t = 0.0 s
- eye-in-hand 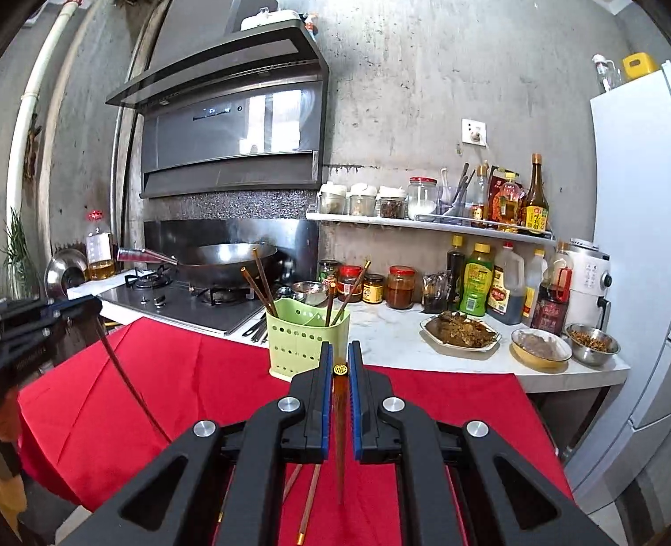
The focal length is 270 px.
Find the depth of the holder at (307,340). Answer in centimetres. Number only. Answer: 43.7
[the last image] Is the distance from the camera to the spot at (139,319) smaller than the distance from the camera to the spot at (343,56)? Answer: Yes
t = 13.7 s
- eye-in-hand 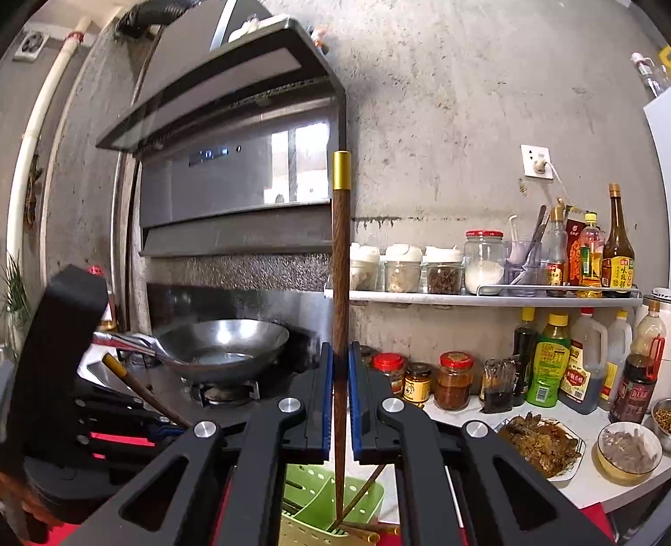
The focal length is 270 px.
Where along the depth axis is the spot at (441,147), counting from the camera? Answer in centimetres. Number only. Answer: 59.9
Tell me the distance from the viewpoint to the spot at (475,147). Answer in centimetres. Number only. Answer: 56.8
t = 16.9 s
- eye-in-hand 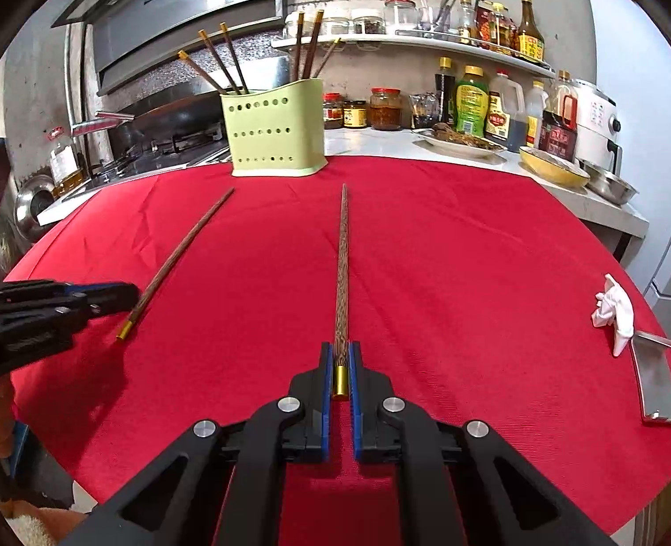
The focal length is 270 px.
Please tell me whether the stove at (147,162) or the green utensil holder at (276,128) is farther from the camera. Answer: stove
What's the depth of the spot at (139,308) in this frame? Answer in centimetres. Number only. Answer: 15.8
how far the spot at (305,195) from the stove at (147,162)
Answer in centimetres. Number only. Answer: 66.1
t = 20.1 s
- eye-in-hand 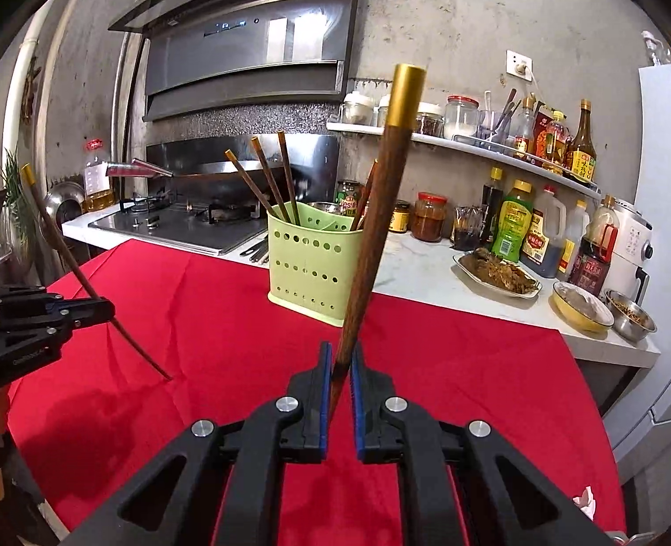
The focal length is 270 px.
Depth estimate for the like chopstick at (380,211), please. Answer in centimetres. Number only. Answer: 6.8
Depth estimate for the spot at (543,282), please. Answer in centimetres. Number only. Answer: 58.1
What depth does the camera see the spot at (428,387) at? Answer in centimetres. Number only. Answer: 27.1
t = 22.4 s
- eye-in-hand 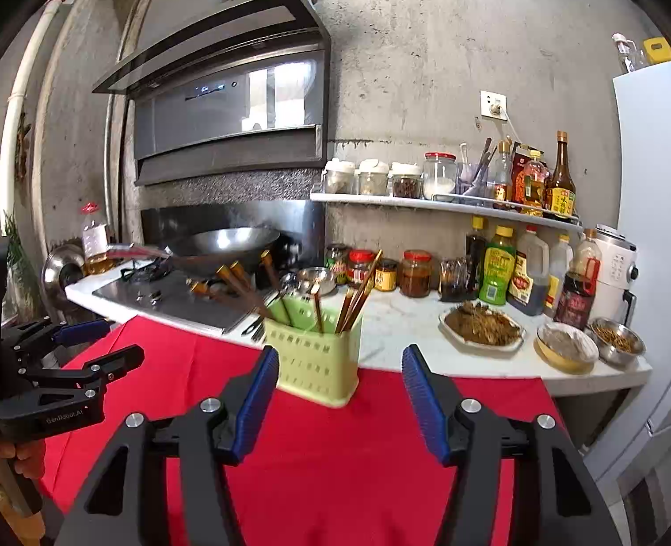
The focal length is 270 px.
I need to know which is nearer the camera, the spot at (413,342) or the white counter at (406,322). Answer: spot at (413,342)
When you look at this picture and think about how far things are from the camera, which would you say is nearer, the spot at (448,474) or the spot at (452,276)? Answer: spot at (448,474)
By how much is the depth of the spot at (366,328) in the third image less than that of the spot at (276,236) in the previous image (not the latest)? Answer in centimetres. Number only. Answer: 20.1
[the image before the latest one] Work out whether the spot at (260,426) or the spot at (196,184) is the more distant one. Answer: spot at (196,184)
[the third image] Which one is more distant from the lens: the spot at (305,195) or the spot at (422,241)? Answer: spot at (305,195)
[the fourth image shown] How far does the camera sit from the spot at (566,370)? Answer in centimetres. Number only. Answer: 28.2
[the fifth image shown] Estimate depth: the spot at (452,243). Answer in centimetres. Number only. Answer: 78.5
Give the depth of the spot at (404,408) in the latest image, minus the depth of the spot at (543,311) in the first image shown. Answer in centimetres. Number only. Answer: -24.0
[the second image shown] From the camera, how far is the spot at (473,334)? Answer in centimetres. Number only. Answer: 60.6
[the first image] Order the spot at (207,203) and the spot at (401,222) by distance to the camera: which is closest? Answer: spot at (401,222)
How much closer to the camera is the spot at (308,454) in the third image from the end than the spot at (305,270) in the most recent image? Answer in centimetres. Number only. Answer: 76.2
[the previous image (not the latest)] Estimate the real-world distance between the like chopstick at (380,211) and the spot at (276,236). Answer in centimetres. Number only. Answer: 29.6
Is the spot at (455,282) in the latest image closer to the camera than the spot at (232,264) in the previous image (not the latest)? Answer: No
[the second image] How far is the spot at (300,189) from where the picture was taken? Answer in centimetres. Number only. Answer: 67.4
